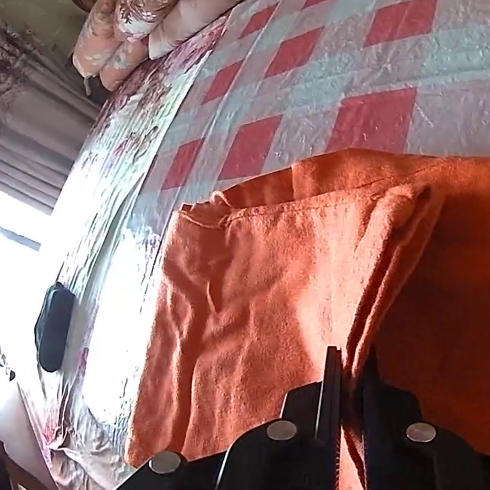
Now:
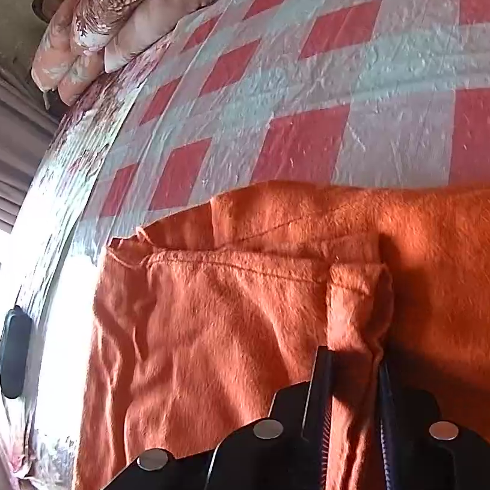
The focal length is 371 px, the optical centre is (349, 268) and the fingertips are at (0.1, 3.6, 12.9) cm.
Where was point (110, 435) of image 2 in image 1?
[175, 387]
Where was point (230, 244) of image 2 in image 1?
[314, 201]
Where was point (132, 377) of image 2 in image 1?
[204, 328]
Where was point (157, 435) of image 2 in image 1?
[231, 378]
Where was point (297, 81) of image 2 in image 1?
[365, 66]
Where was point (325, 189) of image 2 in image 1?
[402, 156]
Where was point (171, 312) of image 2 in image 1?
[249, 264]
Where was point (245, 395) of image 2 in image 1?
[323, 328]
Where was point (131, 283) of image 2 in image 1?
[206, 241]
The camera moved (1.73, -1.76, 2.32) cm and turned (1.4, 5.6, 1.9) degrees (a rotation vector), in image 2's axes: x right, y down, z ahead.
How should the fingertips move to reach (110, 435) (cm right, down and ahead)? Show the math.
In image 1: (175, 387)
Lens distortion: too large to triangulate
Estimated depth ~ 18.0 cm
Right of the camera ~ -15.0 cm
Down from the camera ~ 10.5 cm
From the fingertips = (right, down, depth) - fingertips = (-15.0, 10.5, 18.0) - (0.1, 3.6, 12.9) = (-15.1, 6.9, 5.1) cm
Would the fingertips close on that exact spot? no
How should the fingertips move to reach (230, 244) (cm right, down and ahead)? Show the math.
In image 1: (314, 201)
Lens distortion: too large to triangulate
Estimated depth ~ 16.6 cm
Right of the camera ~ -5.5 cm
Down from the camera ~ -1.1 cm
From the fingertips = (right, down, depth) - fingertips = (-5.5, -1.1, 16.6) - (0.1, 3.6, 12.9) = (-5.6, -4.7, 3.7) cm
Would the fingertips close on that exact spot? no
